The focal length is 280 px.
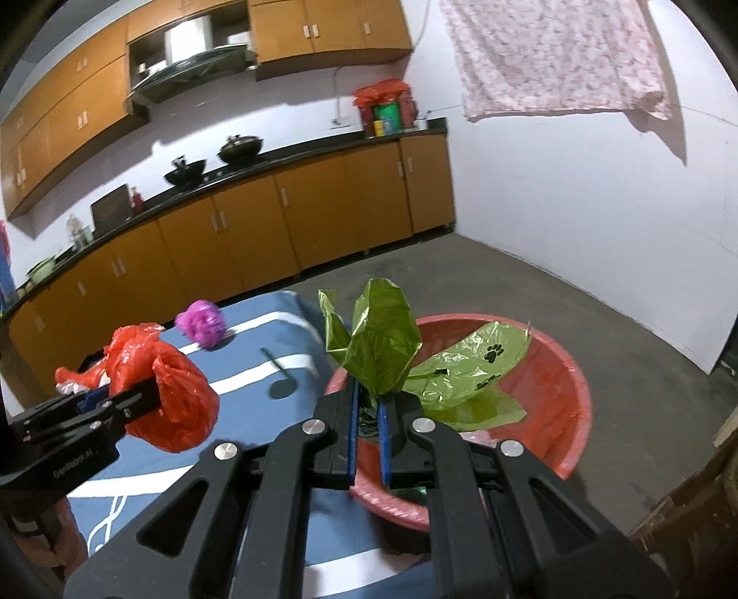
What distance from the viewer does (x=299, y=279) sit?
71.67 inches

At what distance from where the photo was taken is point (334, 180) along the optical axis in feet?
5.19

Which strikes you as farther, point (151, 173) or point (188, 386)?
point (151, 173)

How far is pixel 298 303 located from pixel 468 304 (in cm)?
90.7

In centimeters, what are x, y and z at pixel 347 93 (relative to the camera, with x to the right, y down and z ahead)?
(-17.5, -163.4, 181.2)

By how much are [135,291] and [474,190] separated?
2.30 m

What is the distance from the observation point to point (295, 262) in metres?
1.73

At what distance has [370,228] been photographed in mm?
1802

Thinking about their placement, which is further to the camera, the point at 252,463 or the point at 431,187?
the point at 431,187

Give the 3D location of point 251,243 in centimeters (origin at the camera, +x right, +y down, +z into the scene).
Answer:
(-70.1, -34.0, 156.5)

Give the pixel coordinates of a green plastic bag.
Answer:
(383, 346)

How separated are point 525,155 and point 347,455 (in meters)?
1.56

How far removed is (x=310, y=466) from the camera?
0.214 feet

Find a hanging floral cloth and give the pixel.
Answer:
(554,60)

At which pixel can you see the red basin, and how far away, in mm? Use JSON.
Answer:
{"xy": [554, 415], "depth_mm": 256}

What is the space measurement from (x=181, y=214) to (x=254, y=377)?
4.890 feet

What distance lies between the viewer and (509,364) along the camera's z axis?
0.448 ft

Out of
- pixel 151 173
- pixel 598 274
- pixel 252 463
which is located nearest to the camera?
pixel 252 463

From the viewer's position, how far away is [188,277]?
4.901 feet

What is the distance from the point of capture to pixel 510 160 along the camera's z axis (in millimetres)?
1266

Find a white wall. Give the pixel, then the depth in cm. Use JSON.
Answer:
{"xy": [600, 208], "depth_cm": 87.5}
